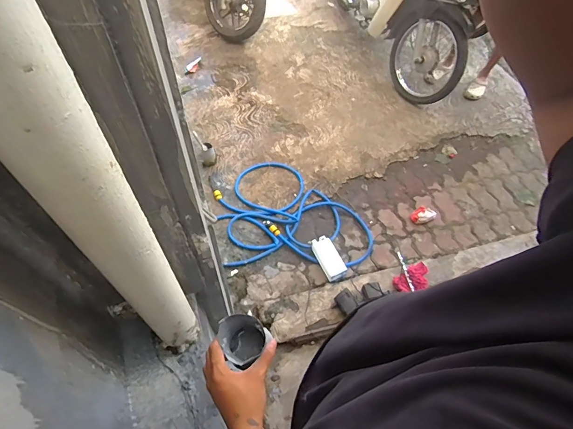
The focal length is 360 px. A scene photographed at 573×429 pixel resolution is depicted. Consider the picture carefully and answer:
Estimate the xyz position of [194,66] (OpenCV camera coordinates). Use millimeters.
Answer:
(-639, -1022, 2511)

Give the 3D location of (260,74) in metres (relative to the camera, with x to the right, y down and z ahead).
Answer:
(-0.182, -0.974, 2.523)

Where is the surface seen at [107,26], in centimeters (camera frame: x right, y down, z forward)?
(-15.3, -16.0, 30.9)

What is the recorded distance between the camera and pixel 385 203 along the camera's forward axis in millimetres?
2006

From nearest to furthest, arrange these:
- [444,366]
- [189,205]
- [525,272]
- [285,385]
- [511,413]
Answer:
[511,413], [525,272], [444,366], [189,205], [285,385]

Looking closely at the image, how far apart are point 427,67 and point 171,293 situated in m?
2.38

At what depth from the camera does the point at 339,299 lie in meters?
1.58

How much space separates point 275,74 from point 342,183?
1.00 m

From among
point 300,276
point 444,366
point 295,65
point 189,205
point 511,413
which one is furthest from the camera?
point 295,65

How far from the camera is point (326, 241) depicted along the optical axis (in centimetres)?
174.5

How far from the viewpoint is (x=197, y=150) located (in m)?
1.98

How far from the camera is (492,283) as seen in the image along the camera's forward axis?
0.990 ft

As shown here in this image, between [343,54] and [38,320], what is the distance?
107.16 inches

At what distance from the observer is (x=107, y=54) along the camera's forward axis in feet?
1.05

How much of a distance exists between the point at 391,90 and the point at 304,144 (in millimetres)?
832

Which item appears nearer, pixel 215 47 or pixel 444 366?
pixel 444 366

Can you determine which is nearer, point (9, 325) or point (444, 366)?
point (444, 366)

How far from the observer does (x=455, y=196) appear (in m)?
2.02

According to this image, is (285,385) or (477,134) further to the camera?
(477,134)

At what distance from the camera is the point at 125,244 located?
0.40m

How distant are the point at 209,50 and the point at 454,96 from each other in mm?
1722

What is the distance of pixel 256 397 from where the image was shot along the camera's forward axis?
1.692 feet

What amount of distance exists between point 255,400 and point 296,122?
77.03 inches
